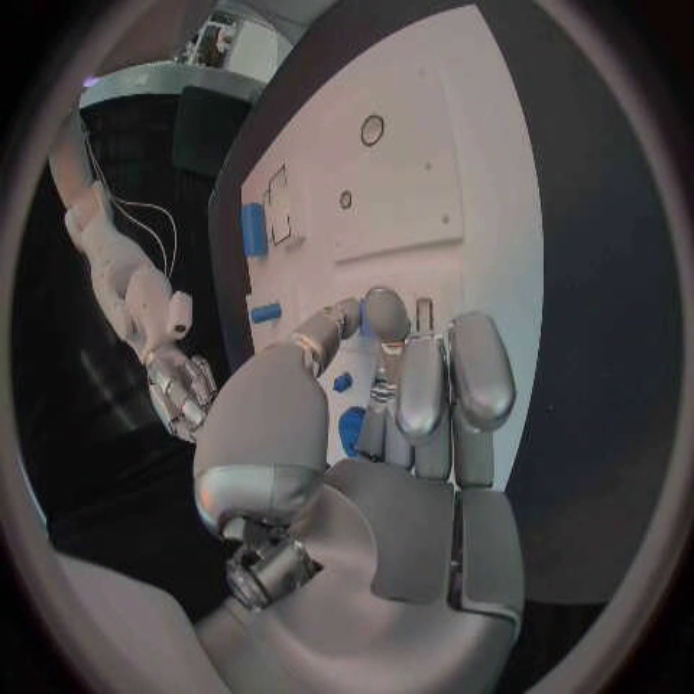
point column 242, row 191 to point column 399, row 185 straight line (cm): 32.4
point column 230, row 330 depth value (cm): 46.4
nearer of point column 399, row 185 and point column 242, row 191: point column 399, row 185
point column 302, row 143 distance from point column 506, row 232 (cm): 21.1
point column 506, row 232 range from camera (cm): 8.7
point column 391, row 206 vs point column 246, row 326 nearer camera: point column 391, row 206
